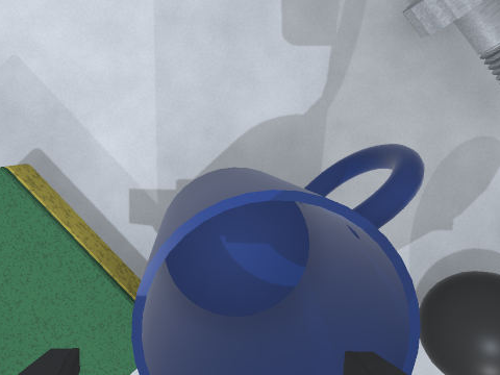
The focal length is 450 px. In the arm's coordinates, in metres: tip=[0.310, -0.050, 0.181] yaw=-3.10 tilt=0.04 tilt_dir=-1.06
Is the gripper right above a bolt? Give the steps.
Bolt: pixel (480, 31)
Spot straight below the gripper: (202, 265)
Offset right in the image ≈ 0.122 m
Offset up in the image ≈ 0.117 m
Image right, in the arm's axes = (cos(yaw), sin(yaw)) = (cos(-3.10), sin(-3.10)) = (-0.999, -0.042)
Image up, in the arm's axes = (-sin(yaw), cos(yaw)) = (0.042, -0.999)
Move = offset right × image right + offset up × image up = 0.122 × (-0.999, -0.042) + 0.117 × (0.042, -0.999) = (-0.117, -0.122) m
New position = tip + move = (0.310, -0.050) + (-0.117, -0.122) = (0.193, -0.172) m
Distance to move = √((-0.117)² + (-0.122)²) = 0.169 m
Lined up (within 0.02 m)? 0.169 ≥ 0.02, so no
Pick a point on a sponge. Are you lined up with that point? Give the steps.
Sponge: pixel (24, 278)
Spot straight below the gripper: (202, 265)
Offset right in the image ≈ -0.084 m
Offset up in the image ≈ 0.001 m
Image right, in the arm's axes = (cos(yaw), sin(yaw)) = (cos(-3.10), sin(-3.10)) = (-0.999, -0.042)
Image up, in the arm's axes = (-sin(yaw), cos(yaw)) = (0.042, -0.999)
Move = offset right × image right + offset up × image up = -0.084 × (-0.999, -0.042) + 0.001 × (0.042, -0.999) = (0.084, 0.003) m
New position = tip + move = (0.310, -0.050) + (0.084, 0.003) = (0.394, -0.047) m
Distance to move = √(0.084² + 0.003²) = 0.084 m
Lined up (within 0.02 m)? 0.084 ≥ 0.02, so no
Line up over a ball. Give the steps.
Ball: pixel (472, 324)
Spot straight below the gripper: (202, 265)
Offset right in the image ≈ 0.118 m
Offset up in the image ≈ -0.013 m
Image right, in the arm's axes = (cos(yaw), sin(yaw)) = (cos(-3.10), sin(-3.10)) = (-0.999, -0.042)
Image up, in the arm's axes = (-sin(yaw), cos(yaw)) = (0.042, -0.999)
Move = offset right × image right + offset up × image up = 0.118 × (-0.999, -0.042) + (-0.013) × (0.042, -0.999) = (-0.118, 0.008) m
New position = tip + move = (0.310, -0.050) + (-0.118, 0.008) = (0.192, -0.042) m
Distance to move = √((-0.118)² + 0.008²) = 0.118 m
Already lined up (within 0.02 m)? 0.118 ≥ 0.02, so no
